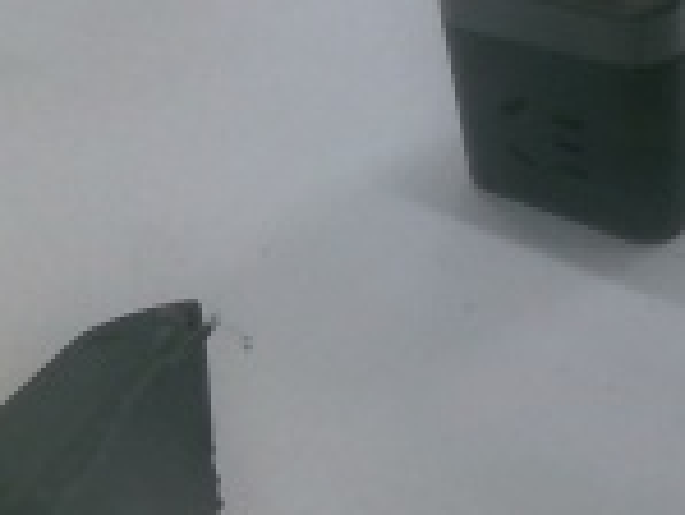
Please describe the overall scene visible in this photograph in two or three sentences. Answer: A dark, box-shaped object with rounded corners and several short slots in its face stands on a pale, plain surface at the upper right. At the lower left, a dark grey-green, pointed shape with a jagged right edge extends into view. The image is blurry and dimly lit, and the box casts a soft shadow.
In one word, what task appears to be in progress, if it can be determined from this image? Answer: Unclear
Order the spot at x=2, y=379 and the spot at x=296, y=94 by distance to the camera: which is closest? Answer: spot at x=2, y=379
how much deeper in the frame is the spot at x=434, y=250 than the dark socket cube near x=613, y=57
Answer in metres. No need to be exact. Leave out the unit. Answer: 0.04
